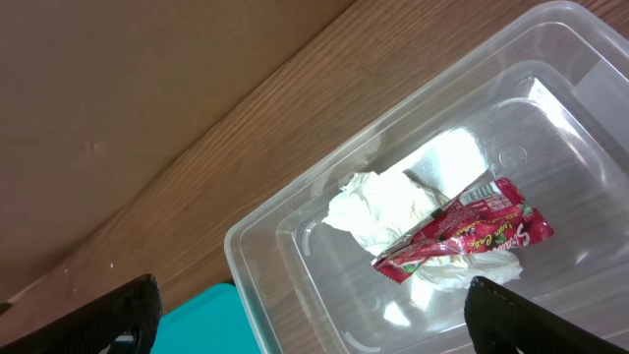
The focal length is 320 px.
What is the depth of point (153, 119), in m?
0.397
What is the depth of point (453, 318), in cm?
29.5
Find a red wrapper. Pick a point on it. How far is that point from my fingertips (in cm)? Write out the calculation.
Where the fingertips would meet: at (310, 292), depth ≈ 9.5 cm
Red wrapper: at (486, 222), depth ≈ 24.7 cm
Ahead = object depth − fingertip depth = 24.7 − 9.5 = 15.2 cm
Right of the fingertips ≈ 13.6 cm
Down from the fingertips ≈ 0.2 cm
Straight-line distance = √(ahead² + right² + down²) = √(15.2² + 13.6² + 0.2²) = 20.4 cm
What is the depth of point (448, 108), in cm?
28.8
